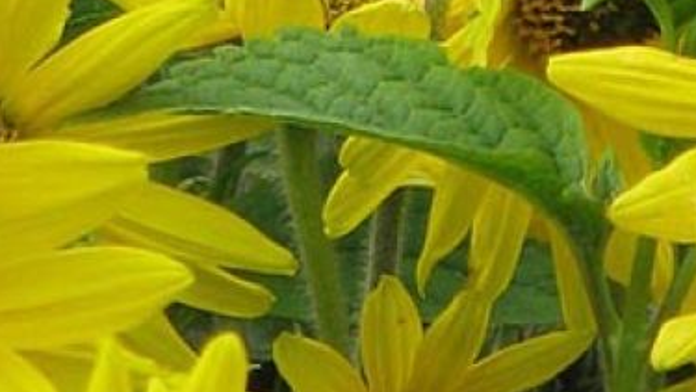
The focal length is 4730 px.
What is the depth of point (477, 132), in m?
0.480
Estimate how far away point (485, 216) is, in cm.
53.0
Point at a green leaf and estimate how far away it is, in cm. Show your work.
Pixel: (394, 106)
Edge pixels: (182, 58), (583, 147)
Span in pixels = √((583 − 182)² + (147 − 58)²) = 411 px
Actual span ≈ 4.2 cm
Distance from the camera = focal length × actual span / span in pixels = 4730 × 4.2 / 411 = 48.3 cm
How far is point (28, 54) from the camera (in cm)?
48.3
